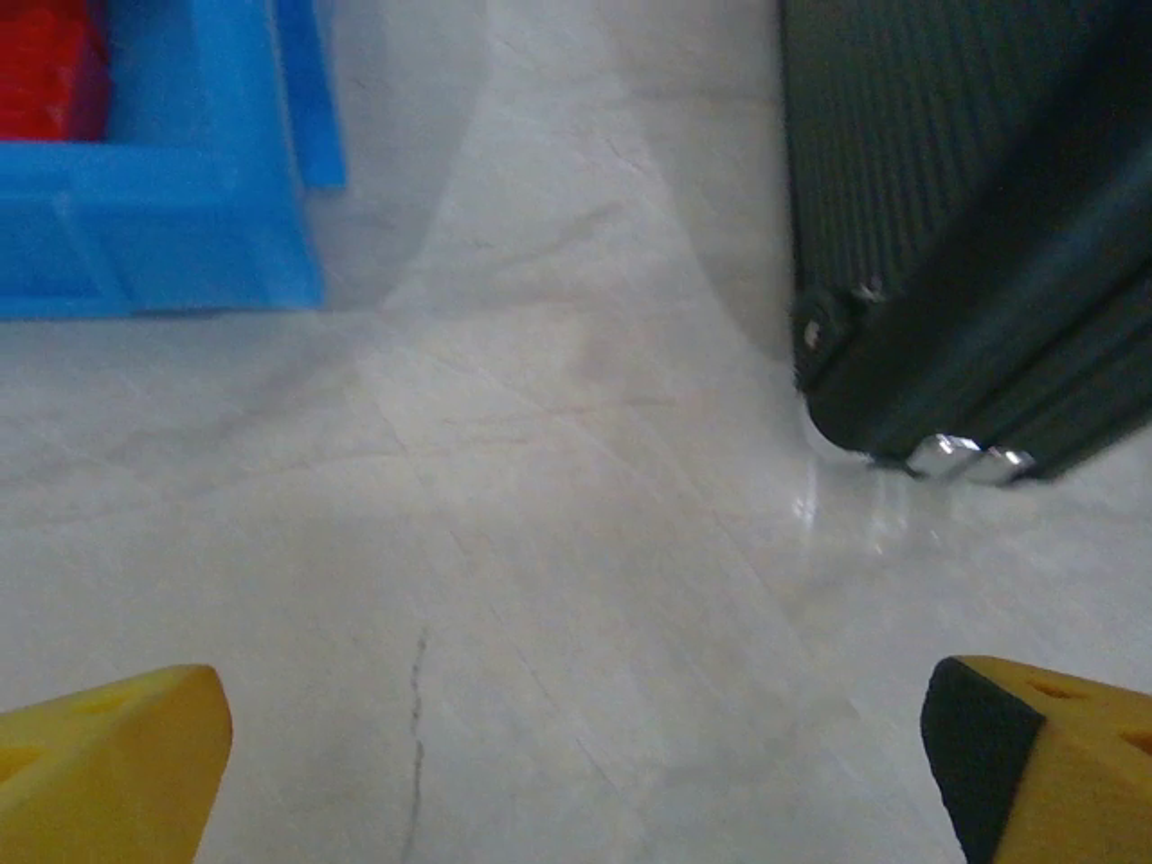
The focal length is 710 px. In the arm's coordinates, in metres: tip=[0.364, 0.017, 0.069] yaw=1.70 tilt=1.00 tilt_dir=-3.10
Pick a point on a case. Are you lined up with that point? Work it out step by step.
Case: pixel (972, 216)
Going straight down, the gripper lands at: (541, 754)
Gap right in the image ≈ 0.061 m
Gap up in the image ≈ 0.070 m
Image right, in the arm's axes = (cos(yaw), sin(yaw)) = (cos(1.70), sin(1.70)) = (-0.129, 0.992)
Image up, in the arm's axes = (-sin(yaw), cos(yaw)) = (-0.992, -0.129)
Move = gap right × image right + gap up × image up = 0.061 × (-0.129, 0.992) + 0.070 × (-0.992, -0.129) = (-0.077, 0.051) m
Target = tip + move = (0.364, 0.017) + (-0.077, 0.051) = (0.287, 0.068) m
Distance to move = √((-0.077)² + 0.051²) = 0.092 m
Lined up (within 0.02 m)? 0.092 ≥ 0.02, so no
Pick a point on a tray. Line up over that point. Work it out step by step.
Tray: pixel (164, 252)
Going straight down, the gripper lands at: (541, 754)
Gap right in the image ≈ -0.079 m
Gap up in the image ≈ 0.085 m
Image right, in the arm's axes = (cos(yaw), sin(yaw)) = (cos(1.70), sin(1.70)) = (-0.129, 0.992)
Image up, in the arm's axes = (-sin(yaw), cos(yaw)) = (-0.992, -0.129)
Move = gap right × image right + gap up × image up = -0.079 × (-0.129, 0.992) + 0.085 × (-0.992, -0.129) = (-0.074, -0.089) m
Target = tip + move = (0.364, 0.017) + (-0.074, -0.089) = (0.290, -0.072) m
Distance to move = √((-0.074)² + (-0.089)²) = 0.116 m
Lined up already (within 0.02 m)? 0.116 ≥ 0.02, so no
